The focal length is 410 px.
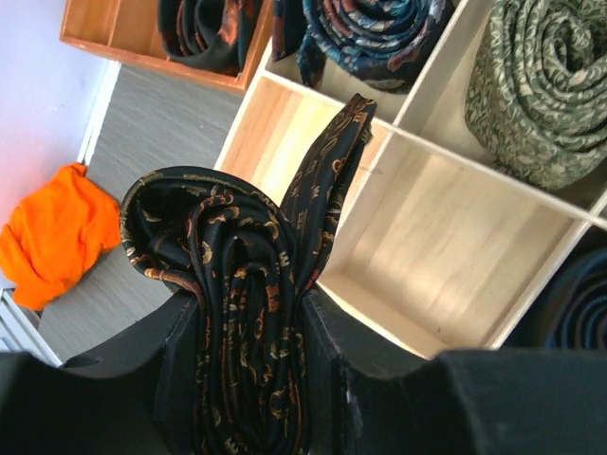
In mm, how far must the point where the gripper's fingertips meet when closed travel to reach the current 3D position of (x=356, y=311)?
147

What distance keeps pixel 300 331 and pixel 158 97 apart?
0.359m

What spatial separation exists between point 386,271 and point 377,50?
14.6 cm

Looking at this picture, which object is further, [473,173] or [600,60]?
[473,173]

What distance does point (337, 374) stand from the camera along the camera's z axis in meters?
0.073

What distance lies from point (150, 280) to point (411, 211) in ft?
0.882

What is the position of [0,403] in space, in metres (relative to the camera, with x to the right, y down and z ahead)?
(-0.025, 0.015, 0.031)

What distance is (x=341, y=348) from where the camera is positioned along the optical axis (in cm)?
8.0

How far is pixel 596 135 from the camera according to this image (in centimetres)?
18.9

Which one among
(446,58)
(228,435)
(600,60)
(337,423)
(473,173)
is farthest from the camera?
(473,173)

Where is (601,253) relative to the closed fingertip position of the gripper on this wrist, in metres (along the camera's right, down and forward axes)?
(0.151, -0.008, 0.048)

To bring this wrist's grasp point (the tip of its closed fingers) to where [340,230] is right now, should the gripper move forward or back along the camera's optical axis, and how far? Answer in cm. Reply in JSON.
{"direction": "forward", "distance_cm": 13.6}

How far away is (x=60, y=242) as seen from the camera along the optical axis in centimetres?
41.2

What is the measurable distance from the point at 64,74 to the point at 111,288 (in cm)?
26.0

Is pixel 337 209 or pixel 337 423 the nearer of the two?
pixel 337 423

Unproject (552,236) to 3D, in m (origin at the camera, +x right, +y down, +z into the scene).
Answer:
(0.145, 0.005, 0.255)

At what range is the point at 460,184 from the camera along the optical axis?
0.908 feet

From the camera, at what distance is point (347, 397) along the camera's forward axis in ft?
0.211

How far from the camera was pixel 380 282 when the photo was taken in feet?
0.988

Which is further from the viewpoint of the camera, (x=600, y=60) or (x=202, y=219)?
(x=600, y=60)

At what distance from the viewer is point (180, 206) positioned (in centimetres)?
11.5

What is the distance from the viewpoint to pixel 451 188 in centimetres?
27.9

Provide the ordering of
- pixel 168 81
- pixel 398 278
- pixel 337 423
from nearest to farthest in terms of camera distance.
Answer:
pixel 337 423 → pixel 398 278 → pixel 168 81

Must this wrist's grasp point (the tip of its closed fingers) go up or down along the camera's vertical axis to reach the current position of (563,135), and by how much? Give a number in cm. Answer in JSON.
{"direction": "up", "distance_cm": 6.1}

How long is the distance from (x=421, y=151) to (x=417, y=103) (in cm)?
4.1

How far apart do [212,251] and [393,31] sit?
0.192 metres

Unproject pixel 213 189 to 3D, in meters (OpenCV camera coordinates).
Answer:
(-0.026, -0.011, 0.115)
